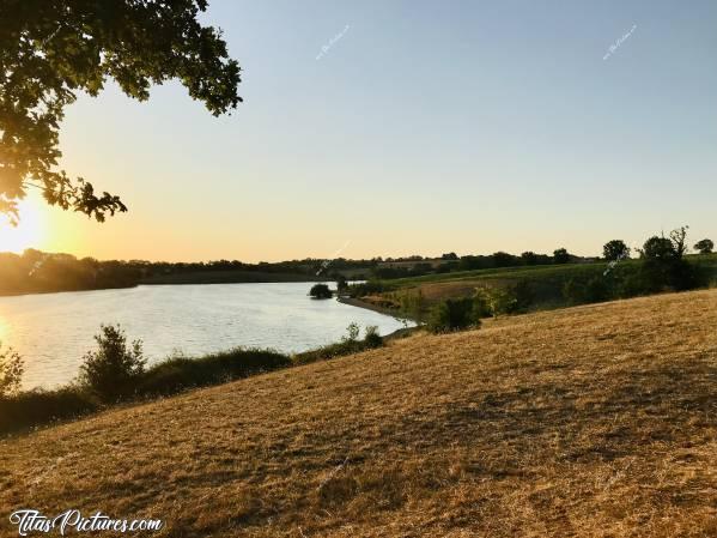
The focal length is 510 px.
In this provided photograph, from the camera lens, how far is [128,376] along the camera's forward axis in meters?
37.0

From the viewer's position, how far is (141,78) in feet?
39.2

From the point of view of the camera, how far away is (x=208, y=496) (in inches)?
407

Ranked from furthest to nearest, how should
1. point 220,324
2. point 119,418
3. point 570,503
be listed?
1. point 220,324
2. point 119,418
3. point 570,503

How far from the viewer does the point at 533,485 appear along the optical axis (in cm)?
935

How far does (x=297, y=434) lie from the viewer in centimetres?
1390

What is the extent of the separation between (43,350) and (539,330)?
54911mm

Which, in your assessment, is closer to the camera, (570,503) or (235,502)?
(570,503)

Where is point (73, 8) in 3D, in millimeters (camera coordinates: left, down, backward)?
(5221, -4759, -9412)

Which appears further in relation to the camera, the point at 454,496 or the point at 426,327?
the point at 426,327

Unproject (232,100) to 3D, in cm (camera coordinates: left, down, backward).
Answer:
(294, -395, -1201)

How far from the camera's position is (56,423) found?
28.4 meters

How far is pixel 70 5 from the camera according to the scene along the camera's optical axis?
9366mm

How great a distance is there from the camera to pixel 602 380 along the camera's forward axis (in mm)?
15218

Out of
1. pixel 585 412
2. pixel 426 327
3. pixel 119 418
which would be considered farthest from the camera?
pixel 426 327

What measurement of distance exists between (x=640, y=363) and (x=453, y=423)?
7361 millimetres

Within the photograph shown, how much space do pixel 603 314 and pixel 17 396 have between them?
3598cm

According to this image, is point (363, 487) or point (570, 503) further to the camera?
point (363, 487)

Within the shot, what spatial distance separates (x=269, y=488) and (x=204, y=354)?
136ft

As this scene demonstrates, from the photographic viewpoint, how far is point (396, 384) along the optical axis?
61.7 ft

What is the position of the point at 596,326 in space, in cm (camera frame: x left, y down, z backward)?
(-1145, 277, -2467)

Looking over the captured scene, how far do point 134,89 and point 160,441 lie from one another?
9.76 meters

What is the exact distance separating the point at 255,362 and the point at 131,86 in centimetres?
3226
